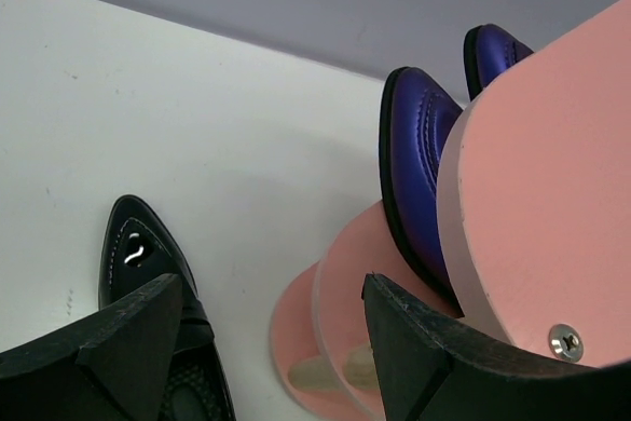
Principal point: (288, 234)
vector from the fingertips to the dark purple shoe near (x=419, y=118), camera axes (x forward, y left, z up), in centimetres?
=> [16.0, -10.2, 10.2]
